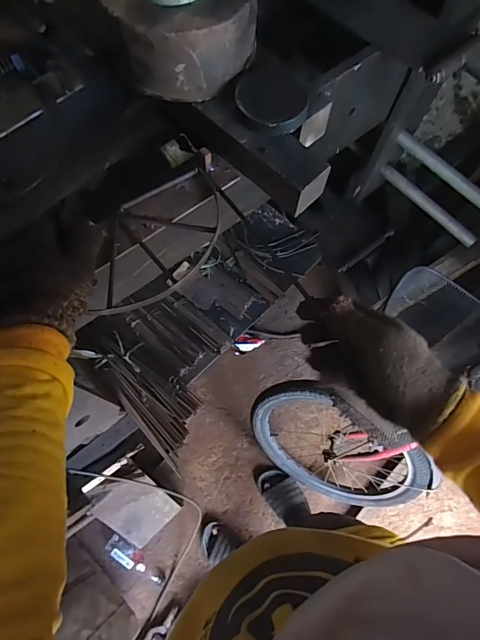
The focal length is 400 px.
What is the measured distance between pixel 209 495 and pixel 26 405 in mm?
1067

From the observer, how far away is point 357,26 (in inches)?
22.37

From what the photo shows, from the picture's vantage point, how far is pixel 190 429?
1292 millimetres

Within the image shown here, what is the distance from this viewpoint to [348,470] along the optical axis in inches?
46.13

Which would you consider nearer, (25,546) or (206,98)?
(25,546)

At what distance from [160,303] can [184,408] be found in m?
0.268

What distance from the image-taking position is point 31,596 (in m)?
0.230

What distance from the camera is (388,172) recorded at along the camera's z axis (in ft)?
2.844

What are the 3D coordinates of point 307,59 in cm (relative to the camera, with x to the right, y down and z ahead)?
(14.7, -56.4, 86.7)

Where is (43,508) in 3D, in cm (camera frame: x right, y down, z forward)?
(-13.0, 12.5, 26.4)

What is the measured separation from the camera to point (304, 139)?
0.466 metres

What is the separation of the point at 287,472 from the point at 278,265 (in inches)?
25.10

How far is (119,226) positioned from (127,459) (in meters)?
0.765

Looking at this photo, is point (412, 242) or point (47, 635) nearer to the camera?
point (47, 635)

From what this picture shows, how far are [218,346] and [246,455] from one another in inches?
19.47

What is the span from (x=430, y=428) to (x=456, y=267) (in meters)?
0.805

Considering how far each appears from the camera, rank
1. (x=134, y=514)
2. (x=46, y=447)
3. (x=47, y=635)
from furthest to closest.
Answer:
(x=134, y=514) > (x=46, y=447) > (x=47, y=635)

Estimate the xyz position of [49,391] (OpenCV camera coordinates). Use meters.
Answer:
(-0.153, 0.057, 0.320)

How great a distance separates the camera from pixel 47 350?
34.0 centimetres

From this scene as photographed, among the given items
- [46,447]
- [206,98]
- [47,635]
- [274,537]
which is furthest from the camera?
[206,98]

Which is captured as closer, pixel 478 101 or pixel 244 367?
pixel 478 101

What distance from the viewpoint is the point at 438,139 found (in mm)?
1088

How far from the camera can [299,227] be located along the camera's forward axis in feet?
3.654
